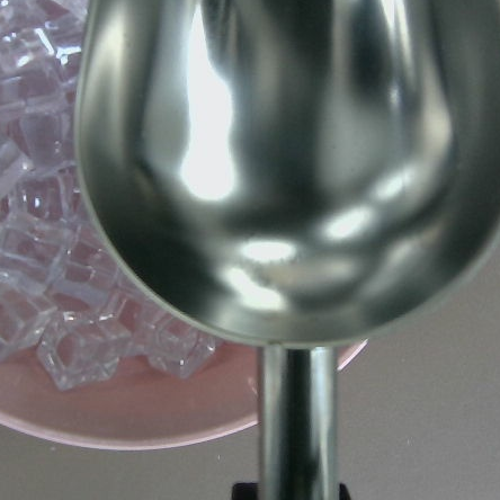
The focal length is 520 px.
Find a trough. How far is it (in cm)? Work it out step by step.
Pixel: (301, 130)
Endpoints: (101, 229), (498, 229)
Span in the image = 498 − 101 = 397 px
Real span ≈ 10.2 cm
Distance = focal length × real span ÷ span in the image = 520 × 10.2 ÷ 397 = 13.4 cm
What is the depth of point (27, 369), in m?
0.190
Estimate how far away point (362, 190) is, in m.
0.132
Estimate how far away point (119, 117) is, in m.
0.123
